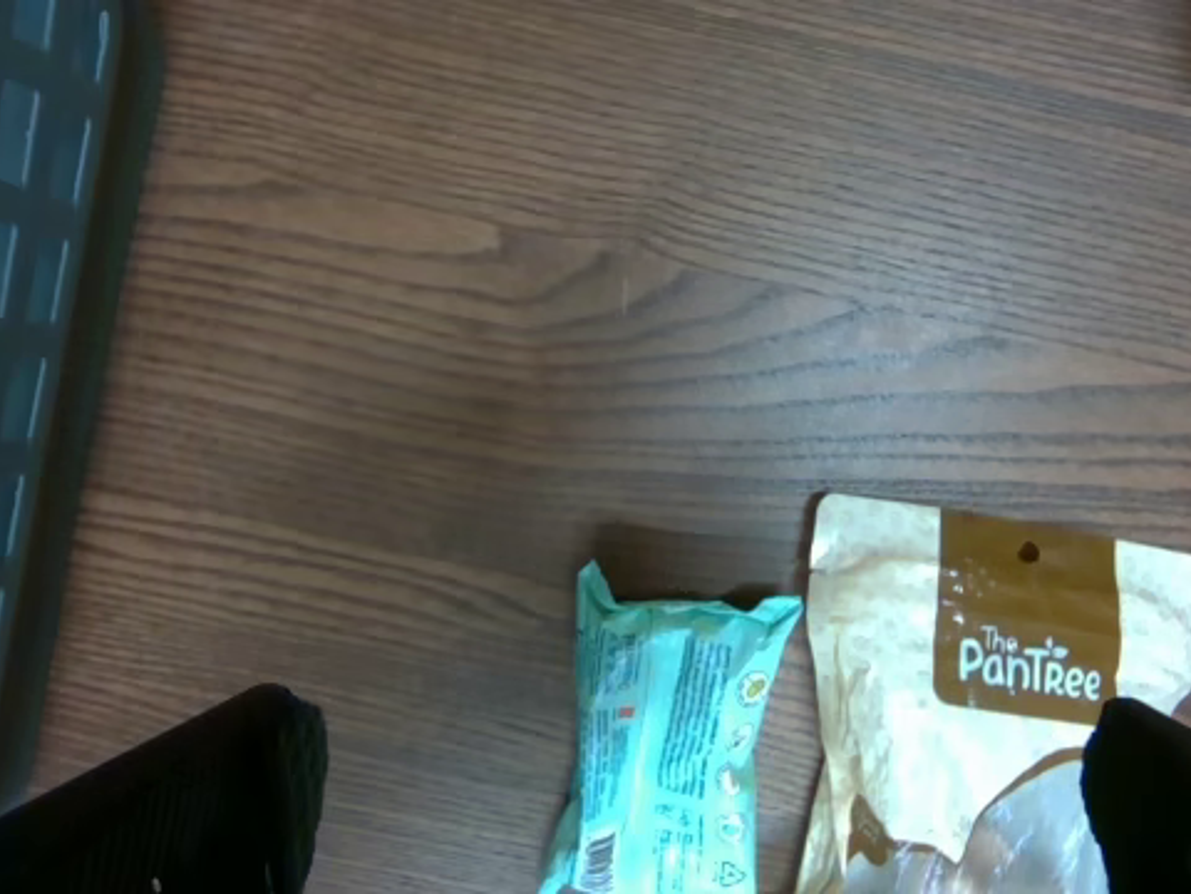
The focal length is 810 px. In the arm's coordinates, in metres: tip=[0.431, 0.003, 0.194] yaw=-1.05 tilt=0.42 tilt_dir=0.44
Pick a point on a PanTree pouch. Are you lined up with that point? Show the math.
PanTree pouch: pixel (988, 622)
Where the gripper would land: (676, 520)
Error right in the picture ≈ 0.107 m
Error up in the picture ≈ -0.031 m
Picture right, in the arm's axes = (cos(yaw), sin(yaw)) = (cos(-1.05), sin(-1.05)) = (0.498, -0.867)
Picture up, in the arm's axes = (-sin(yaw), cos(yaw)) = (0.867, 0.498)
Move = error right * picture right + error up * picture up = 0.107 * (0.498, -0.867) + (-0.031) * (0.867, 0.498) = (0.026, -0.108) m
Target = tip + move = (0.431, 0.003) + (0.026, -0.108) = (0.457, -0.105) m
Length of the move = sqrt(0.026^2 + (-0.108)^2) = 0.111 m
Lined up (within 0.02 m)? 0.111 >= 0.02, so no
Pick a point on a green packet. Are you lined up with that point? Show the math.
Green packet: pixel (676, 659)
Where the gripper would land: (676, 520)
Error right in the picture ≈ 0.000 m
Error up in the picture ≈ -0.043 m
Picture right, in the arm's axes = (cos(yaw), sin(yaw)) = (cos(-1.05), sin(-1.05)) = (0.498, -0.867)
Picture up, in the arm's axes = (-sin(yaw), cos(yaw)) = (0.867, 0.498)
Move = error right * picture right + error up * picture up = 0.000 * (0.498, -0.867) + (-0.043) * (0.867, 0.498) = (-0.037, -0.021) m
Target = tip + move = (0.431, 0.003) + (-0.037, -0.021) = (0.394, -0.018) m
Length of the move = sqrt((-0.037)^2 + (-0.021)^2) = 0.043 m
Lined up (within 0.02 m)? 0.043 >= 0.02, so no
